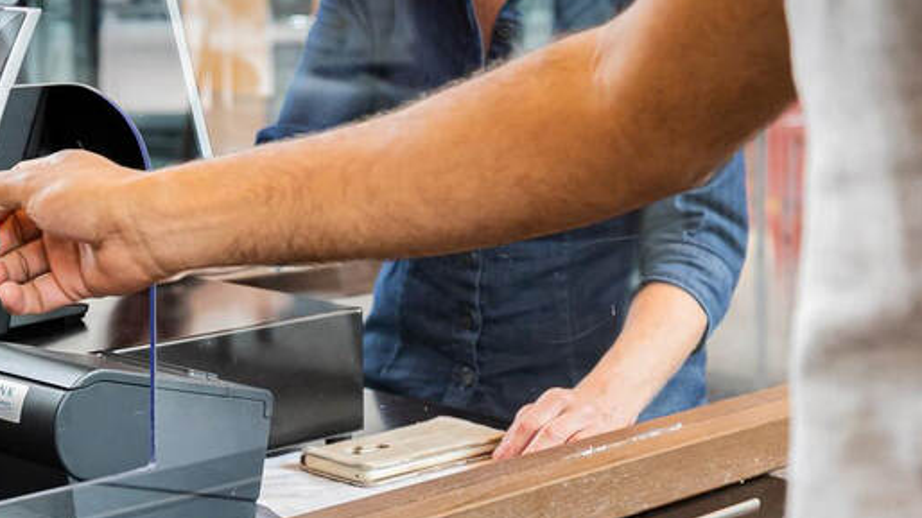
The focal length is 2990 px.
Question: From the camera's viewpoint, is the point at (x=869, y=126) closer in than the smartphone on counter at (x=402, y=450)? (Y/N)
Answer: Y.

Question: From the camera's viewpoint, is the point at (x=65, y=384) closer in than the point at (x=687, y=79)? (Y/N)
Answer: N.

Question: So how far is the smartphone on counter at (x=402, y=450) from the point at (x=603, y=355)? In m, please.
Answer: 0.25 m.

